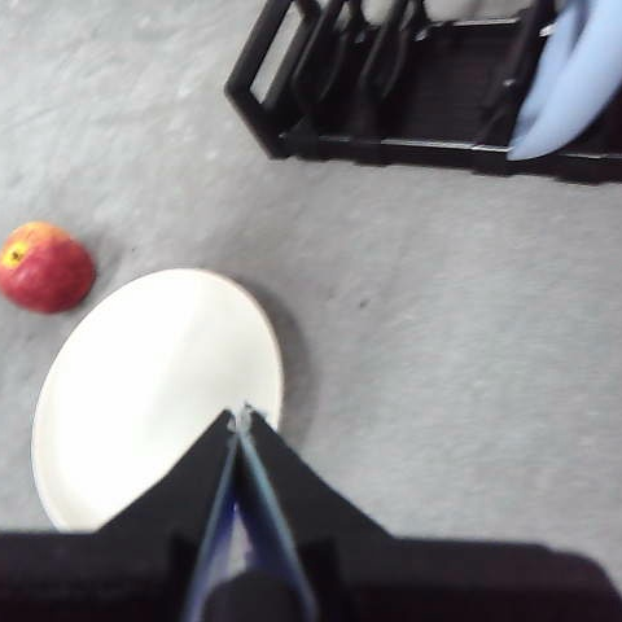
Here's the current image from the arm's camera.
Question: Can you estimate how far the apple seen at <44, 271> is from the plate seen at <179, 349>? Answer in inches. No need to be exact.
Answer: I get 5 in.

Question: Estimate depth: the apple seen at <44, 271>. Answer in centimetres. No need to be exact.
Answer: The apple seen at <44, 271> sits about 46 cm away.

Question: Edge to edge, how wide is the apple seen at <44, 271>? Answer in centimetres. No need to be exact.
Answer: 7 cm, roughly.

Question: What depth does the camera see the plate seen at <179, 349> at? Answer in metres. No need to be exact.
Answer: 0.44 m or so.

